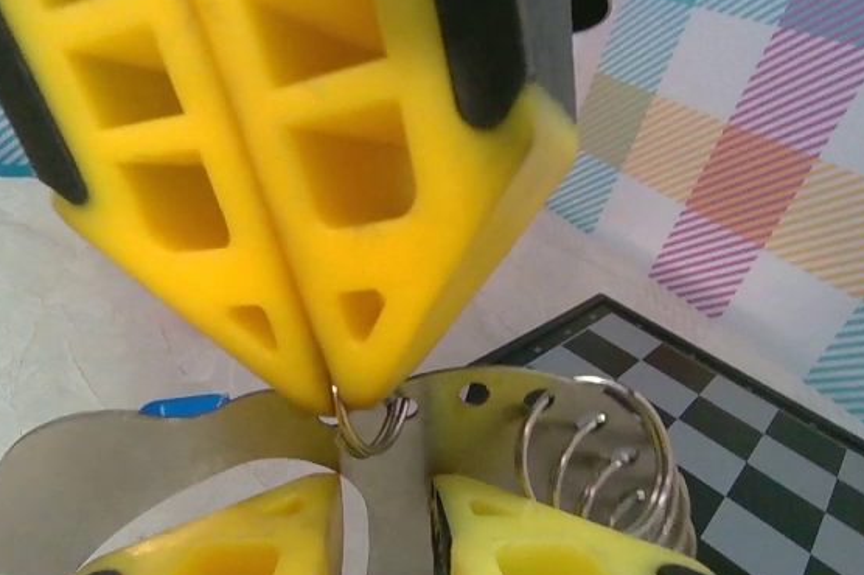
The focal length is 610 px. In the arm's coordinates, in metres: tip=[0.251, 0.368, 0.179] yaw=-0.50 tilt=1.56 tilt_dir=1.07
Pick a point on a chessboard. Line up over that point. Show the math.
Chessboard: at (785, 487)
Going straight down, the gripper lands at: (389, 506)
Gap right in the image ~ 0.247 m
Gap up in the image ~ 0.168 m
Image right, in the arm's axes = (cos(yaw), sin(yaw)) = (cos(-0.50), sin(-0.50)) = (0.878, -0.479)
Image up, in the arm's axes = (-sin(yaw), cos(yaw)) = (0.479, 0.878)
Move = gap right * image right + gap up * image up = 0.247 * (0.878, -0.479) + 0.168 * (0.479, 0.878) = (0.297, 0.029) m
Goal = tip + move = (0.251, 0.368) + (0.297, 0.029) = (0.548, 0.397) m
Distance to move = sqrt(0.297**2 + 0.029**2) = 0.298 m
Already lined up (within 0.02 m)? 0.298 >= 0.02, so no
